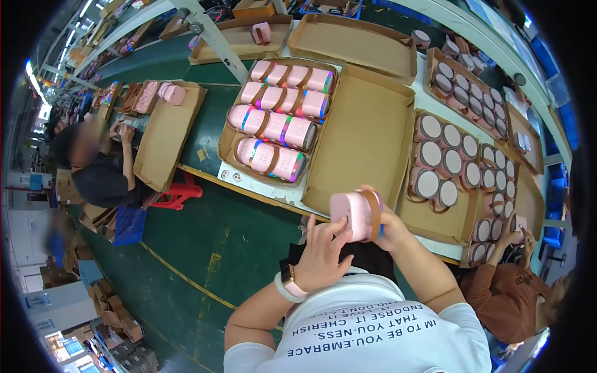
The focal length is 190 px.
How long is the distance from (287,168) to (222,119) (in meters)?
0.40

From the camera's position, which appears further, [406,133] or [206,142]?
[206,142]

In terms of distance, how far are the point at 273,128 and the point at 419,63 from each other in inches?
27.36

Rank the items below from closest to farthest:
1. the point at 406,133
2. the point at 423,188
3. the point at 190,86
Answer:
1. the point at 423,188
2. the point at 406,133
3. the point at 190,86

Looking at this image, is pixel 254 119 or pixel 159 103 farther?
pixel 159 103

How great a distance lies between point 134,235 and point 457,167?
8.026 ft

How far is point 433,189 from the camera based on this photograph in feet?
1.57

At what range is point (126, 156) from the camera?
0.73 m

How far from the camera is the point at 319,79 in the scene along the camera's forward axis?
1.733 ft

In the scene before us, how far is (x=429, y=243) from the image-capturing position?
0.54 meters

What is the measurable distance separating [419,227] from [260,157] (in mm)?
553

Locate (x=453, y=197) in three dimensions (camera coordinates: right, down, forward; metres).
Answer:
(0.530, 0.016, 0.462)

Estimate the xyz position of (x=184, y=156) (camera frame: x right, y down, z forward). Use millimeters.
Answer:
(-474, -159, 736)

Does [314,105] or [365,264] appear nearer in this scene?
[365,264]

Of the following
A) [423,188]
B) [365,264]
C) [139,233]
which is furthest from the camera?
[139,233]

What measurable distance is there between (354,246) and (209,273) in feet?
4.48

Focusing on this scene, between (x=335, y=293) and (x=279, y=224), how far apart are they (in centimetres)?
108.8

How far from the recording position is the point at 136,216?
4.787 feet

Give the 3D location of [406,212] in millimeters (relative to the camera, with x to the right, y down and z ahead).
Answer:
(388, 65, 566)

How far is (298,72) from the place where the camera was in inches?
21.27

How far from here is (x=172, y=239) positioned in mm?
1511

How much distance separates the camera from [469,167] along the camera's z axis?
1.504 feet

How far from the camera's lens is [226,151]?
0.65 m
